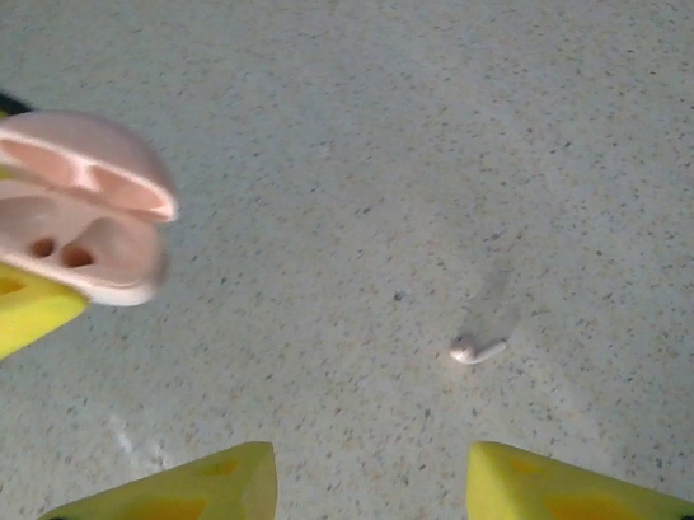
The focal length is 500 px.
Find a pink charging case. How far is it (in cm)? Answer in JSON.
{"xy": [74, 218], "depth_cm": 12.6}
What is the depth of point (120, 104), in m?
0.394
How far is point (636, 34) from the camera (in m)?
0.356
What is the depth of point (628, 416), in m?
0.271
